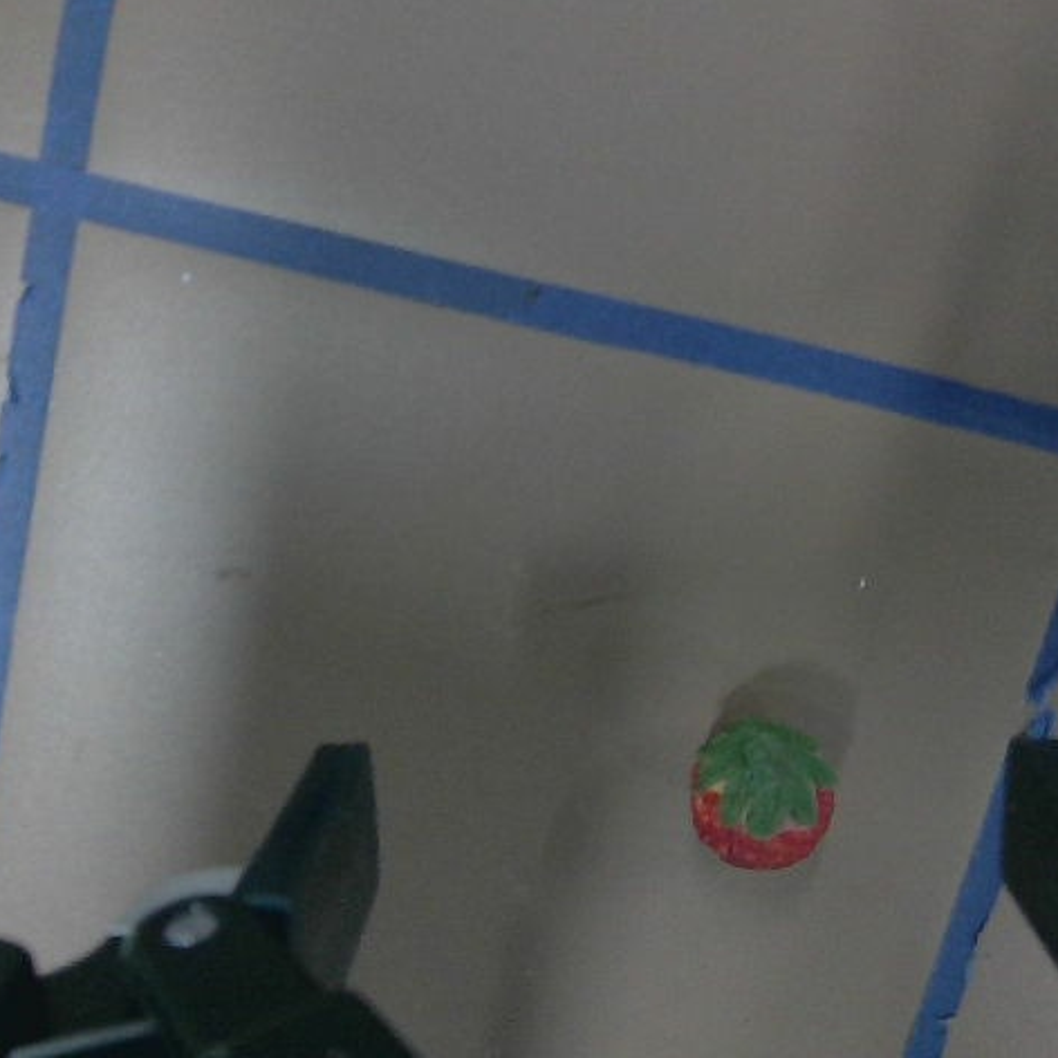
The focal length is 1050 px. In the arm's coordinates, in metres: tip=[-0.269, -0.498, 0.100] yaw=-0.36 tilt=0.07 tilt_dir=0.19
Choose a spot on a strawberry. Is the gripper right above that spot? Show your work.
Strawberry: at (763, 801)
Spot straight below the gripper: (645, 624)
Error right in the image: about 0.022 m
Error up in the image: about -0.030 m
Image right, in the arm's axes = (cos(yaw), sin(yaw)) = (cos(-0.36), sin(-0.36)) = (0.936, -0.352)
Image up, in the arm's axes = (-sin(yaw), cos(yaw)) = (0.352, 0.936)
Move = error right * image right + error up * image up = 0.022 * (0.936, -0.352) + (-0.030) * (0.352, 0.936) = (0.010, -0.036) m
New position = tip + move = (-0.269, -0.498) + (0.010, -0.036) = (-0.259, -0.534) m
Length of the move = sqrt(0.010^2 + (-0.036)^2) = 0.037 m
Lined up (within 0.02 m)? 0.037 >= 0.02, so no
